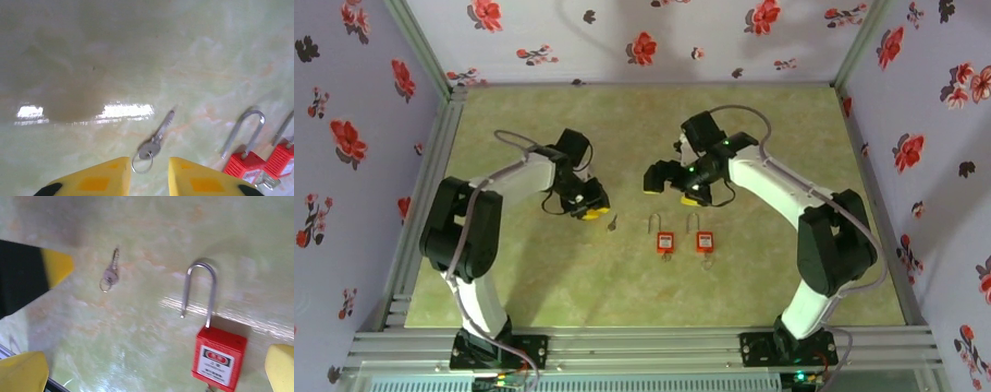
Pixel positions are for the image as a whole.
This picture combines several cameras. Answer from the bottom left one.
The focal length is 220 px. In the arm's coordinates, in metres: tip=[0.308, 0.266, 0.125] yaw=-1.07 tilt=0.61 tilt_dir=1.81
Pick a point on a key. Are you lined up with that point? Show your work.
Key: pixel (109, 273)
Where the gripper would land if it went straight down: (230, 282)
Error right in the image ≈ -0.132 m
Error up in the image ≈ -0.011 m, ignoring height (the point only appears above the landing spot because of the viewpoint)
Image right, in the arm's axes = (cos(yaw), sin(yaw)) = (cos(-1.07), sin(-1.07)) = (0.480, -0.877)
Image up, in the arm's axes = (-sin(yaw), cos(yaw)) = (0.877, 0.480)
Move = error right · image right + error up · image up = -0.132 · (0.480, -0.877) + (-0.011) · (0.877, 0.480) = (-0.073, 0.110) m
Target = tip + move = (0.308, 0.266) + (-0.073, 0.110) = (0.235, 0.376) m
Length of the move = √((-0.073)² + 0.110²) = 0.132 m
Lined up (within 0.02 m)? 0.132 ≥ 0.02, so no
